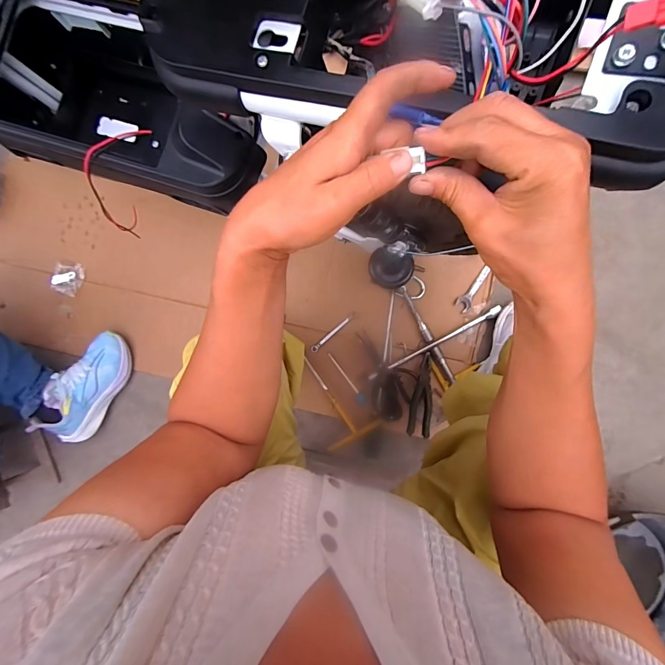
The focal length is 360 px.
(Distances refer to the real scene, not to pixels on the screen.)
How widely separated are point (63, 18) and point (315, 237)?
2.541 ft

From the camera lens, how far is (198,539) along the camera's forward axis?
0.208m

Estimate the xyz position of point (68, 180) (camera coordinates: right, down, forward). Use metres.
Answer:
(-0.661, -0.382, 0.893)

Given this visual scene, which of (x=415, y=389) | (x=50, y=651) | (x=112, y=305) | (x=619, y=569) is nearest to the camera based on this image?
(x=50, y=651)

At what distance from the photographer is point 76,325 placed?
3.008 feet

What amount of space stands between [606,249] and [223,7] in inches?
34.91

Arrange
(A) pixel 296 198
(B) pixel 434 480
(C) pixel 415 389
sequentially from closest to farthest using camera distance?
(A) pixel 296 198 < (B) pixel 434 480 < (C) pixel 415 389

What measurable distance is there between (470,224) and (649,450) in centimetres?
93.7

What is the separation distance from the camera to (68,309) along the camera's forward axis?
0.923 meters

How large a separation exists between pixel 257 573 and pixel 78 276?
95.5cm

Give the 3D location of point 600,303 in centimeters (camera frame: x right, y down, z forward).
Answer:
(61.9, -6.6, 82.4)

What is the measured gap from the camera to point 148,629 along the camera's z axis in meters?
0.160

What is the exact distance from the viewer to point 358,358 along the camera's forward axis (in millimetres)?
867

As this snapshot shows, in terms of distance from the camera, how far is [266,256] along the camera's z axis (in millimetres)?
246

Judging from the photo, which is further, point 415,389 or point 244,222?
point 415,389

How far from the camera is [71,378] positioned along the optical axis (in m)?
0.819

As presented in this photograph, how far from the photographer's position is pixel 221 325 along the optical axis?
10.93 inches

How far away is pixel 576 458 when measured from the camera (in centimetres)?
27.7

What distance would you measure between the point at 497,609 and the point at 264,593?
13.9cm

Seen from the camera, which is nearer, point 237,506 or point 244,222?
point 244,222

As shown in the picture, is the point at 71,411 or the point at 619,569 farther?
the point at 71,411

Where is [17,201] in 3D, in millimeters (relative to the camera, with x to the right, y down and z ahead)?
(-821, -340, 928)

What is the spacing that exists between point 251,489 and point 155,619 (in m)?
0.114
